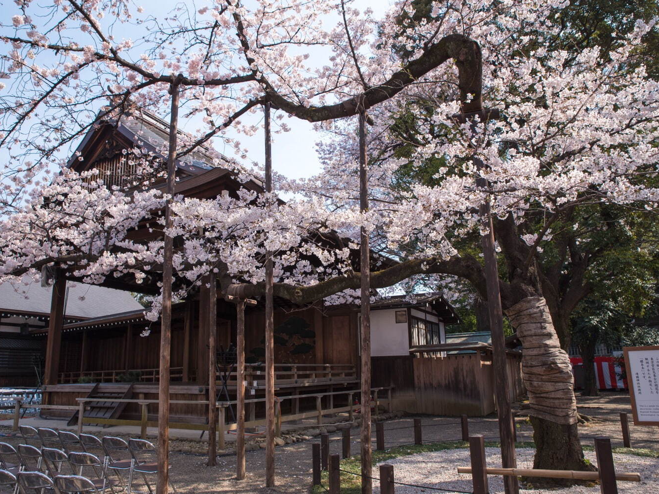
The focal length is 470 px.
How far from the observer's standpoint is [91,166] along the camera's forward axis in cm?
1549

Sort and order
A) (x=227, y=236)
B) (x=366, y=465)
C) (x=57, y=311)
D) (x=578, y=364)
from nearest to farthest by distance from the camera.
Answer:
(x=366, y=465), (x=227, y=236), (x=57, y=311), (x=578, y=364)

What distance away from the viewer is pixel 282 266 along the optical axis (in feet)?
38.3

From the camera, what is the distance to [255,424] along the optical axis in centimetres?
1062

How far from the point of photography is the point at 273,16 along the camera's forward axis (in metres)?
7.04

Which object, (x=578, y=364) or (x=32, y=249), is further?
(x=578, y=364)

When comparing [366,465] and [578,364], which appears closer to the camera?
[366,465]

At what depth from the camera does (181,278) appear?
16.0m

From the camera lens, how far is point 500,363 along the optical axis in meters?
5.14

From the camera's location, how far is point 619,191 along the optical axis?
7.06 meters

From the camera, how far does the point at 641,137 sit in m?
8.92

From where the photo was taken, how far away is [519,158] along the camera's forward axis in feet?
20.8

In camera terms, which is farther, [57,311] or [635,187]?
[57,311]

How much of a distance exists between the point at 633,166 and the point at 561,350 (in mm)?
3284

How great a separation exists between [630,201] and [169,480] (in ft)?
25.0

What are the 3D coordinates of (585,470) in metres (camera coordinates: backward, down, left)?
(-6.01, 2.84, -3.25)

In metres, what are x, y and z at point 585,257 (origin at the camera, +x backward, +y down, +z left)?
(-12.54, 0.29, -6.80)

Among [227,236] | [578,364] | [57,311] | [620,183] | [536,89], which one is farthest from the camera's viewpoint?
[578,364]

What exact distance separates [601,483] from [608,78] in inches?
332

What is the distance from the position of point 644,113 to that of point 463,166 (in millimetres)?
4505

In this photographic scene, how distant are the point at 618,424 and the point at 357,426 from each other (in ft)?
20.8

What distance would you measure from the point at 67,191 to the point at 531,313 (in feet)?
37.4

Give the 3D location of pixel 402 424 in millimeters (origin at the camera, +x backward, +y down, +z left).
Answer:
(-12826, 4853, -1997)
